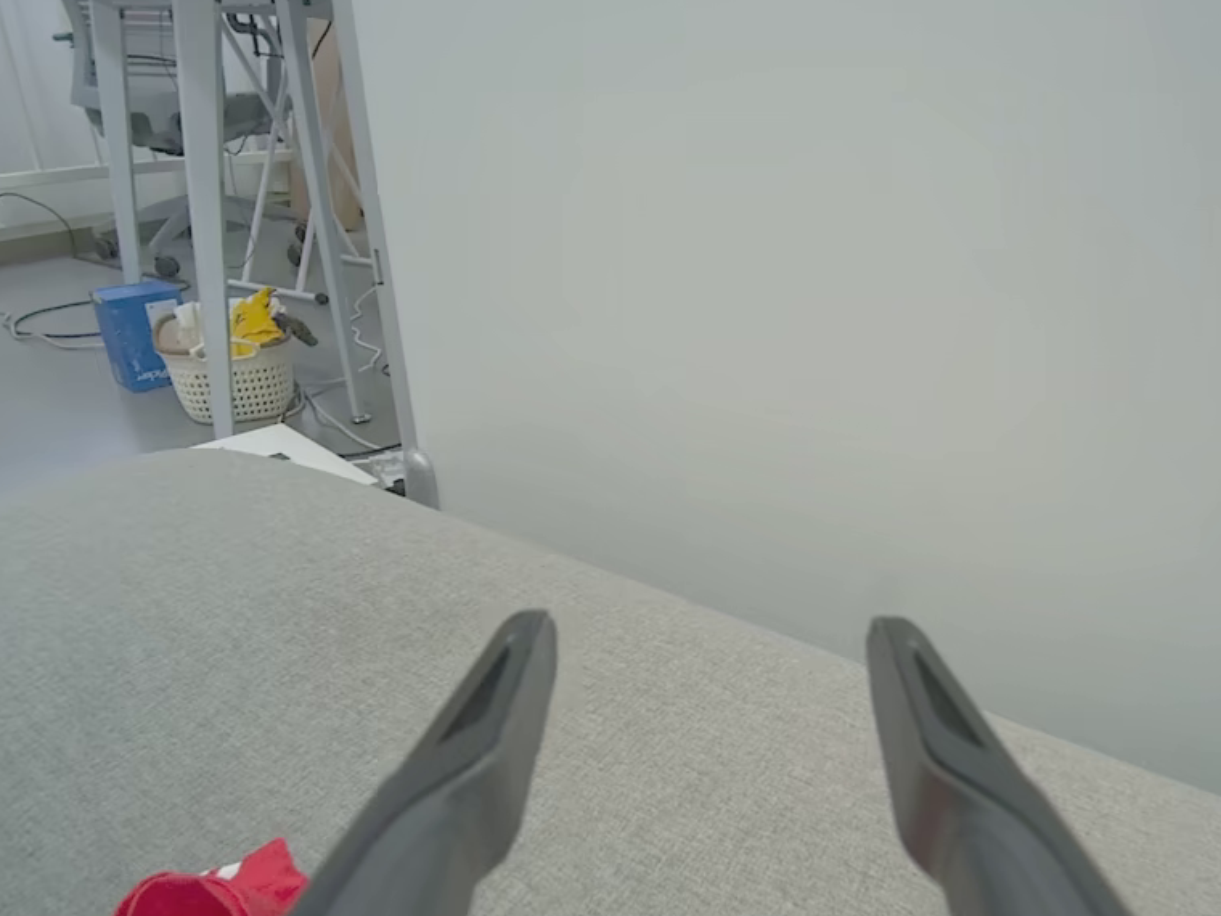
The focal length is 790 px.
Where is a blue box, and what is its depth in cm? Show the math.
Location: (140, 304)
Edge pixels: (133, 285), (151, 387)
Size in the image = sqrt((151 - 133)^2 + (387 - 285)^2) = 104 px
True size: about 21.6 cm
Depth = focal length * true size / size in the image = 790 * 21.6 / 104 = 164.1 cm
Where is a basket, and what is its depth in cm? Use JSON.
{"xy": [261, 372], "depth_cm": 148.6}
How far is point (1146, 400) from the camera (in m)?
0.46
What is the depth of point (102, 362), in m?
1.93
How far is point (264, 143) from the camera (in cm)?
289.0
